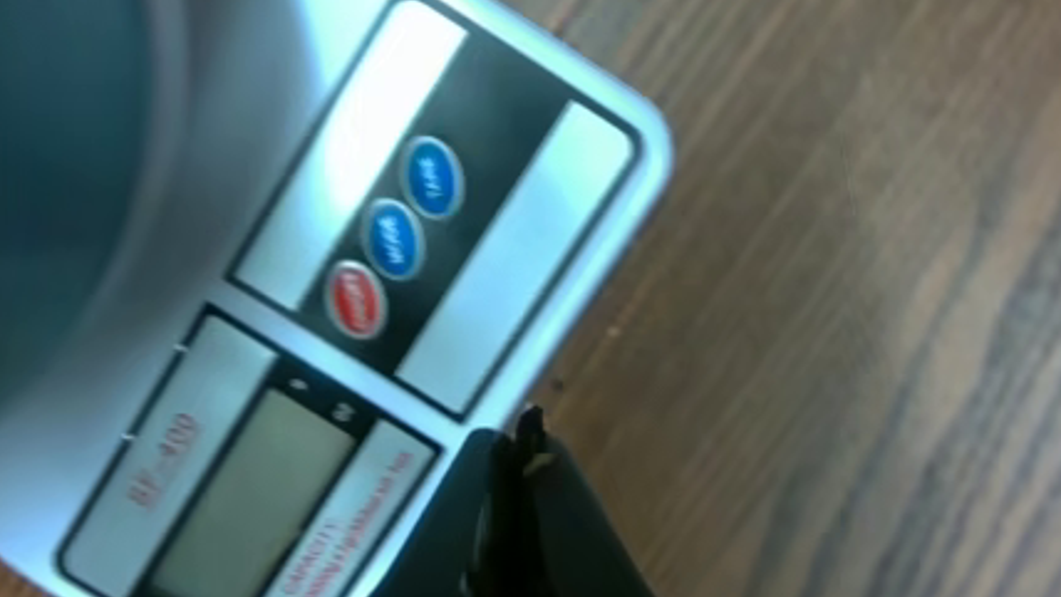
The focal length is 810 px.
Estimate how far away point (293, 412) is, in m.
0.161
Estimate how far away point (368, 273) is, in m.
0.157
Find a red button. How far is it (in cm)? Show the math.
Position in the image: (355, 296)
Endpoints: (355, 263), (355, 338)
Size in pixels = 338 - 263 = 75 px
Real size ≈ 1.5 cm
Distance = focal length × real size / size in pixels = 810 × 1.5 / 75 = 16.2 cm
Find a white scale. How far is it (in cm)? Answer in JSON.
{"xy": [415, 164], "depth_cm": 15.4}
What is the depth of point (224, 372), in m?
0.160
